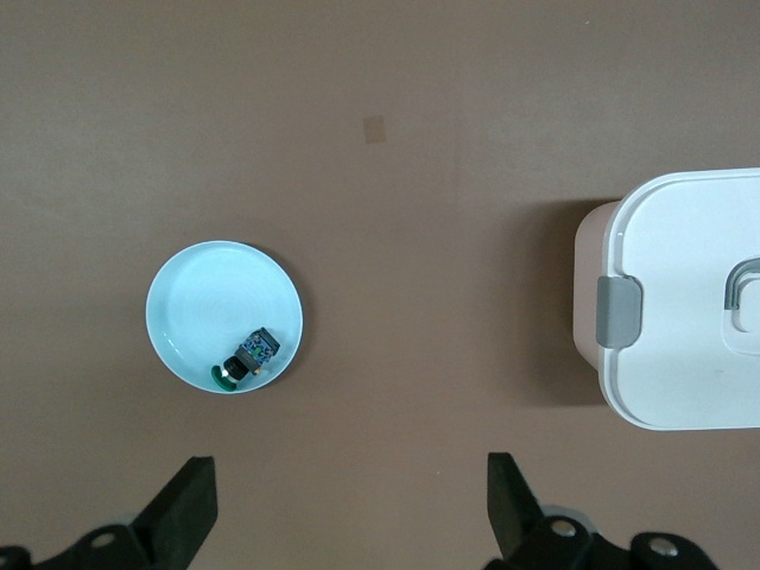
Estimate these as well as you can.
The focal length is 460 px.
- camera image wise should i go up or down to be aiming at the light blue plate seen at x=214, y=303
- up
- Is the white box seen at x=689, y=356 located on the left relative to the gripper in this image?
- no
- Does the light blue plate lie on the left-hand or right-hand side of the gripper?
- left
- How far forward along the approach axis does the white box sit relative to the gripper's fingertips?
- 23.7 centimeters
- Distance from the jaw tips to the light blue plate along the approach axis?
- 39.2 centimeters
